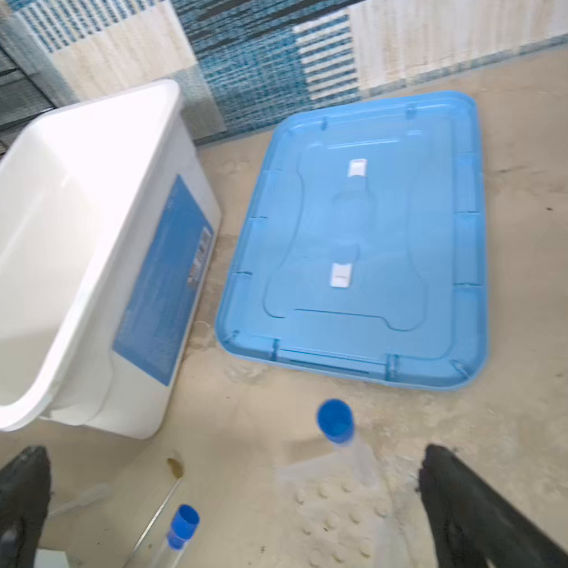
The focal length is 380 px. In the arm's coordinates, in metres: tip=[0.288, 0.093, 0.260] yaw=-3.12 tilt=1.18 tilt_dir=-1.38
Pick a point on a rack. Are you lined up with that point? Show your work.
Rack: pixel (339, 513)
Going straight down, the gripper lands at: (364, 544)
Gap right in the image ≈ -0.016 m
Gap up in the image ≈ 0.019 m
Image right, in the arm's axes = (cos(yaw), sin(yaw)) = (cos(-3.12), sin(-3.12)) = (-1.000, -0.022)
Image up, in the arm's axes = (-sin(yaw), cos(yaw)) = (0.022, -1.000)
Move = gap right * image right + gap up * image up = -0.016 * (-1.000, -0.022) + 0.019 * (0.022, -1.000) = (0.016, -0.019) m
New position = tip + move = (0.288, 0.093) + (0.016, -0.019) = (0.304, 0.074) m
Length of the move = sqrt(0.016^2 + (-0.019)^2) = 0.025 m
Lined up (within 0.02 m)? 0.025 >= 0.02, so no
